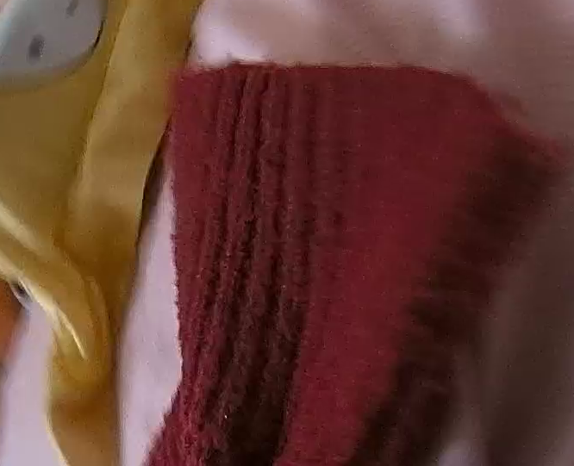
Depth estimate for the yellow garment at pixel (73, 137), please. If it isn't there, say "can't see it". The distance from the camera to the yellow garment at pixel (73, 137) is 22.9 centimeters.
